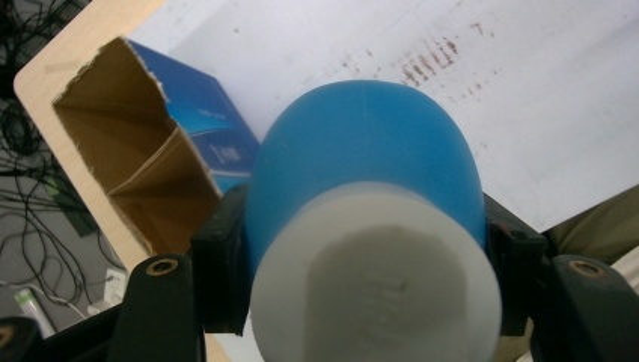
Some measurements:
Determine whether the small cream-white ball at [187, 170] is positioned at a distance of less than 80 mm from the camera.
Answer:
Not found.
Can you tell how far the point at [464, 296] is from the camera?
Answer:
58 mm.
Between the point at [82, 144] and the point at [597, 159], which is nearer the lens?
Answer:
The point at [82, 144].
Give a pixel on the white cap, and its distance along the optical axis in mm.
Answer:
[377, 278], 59 mm
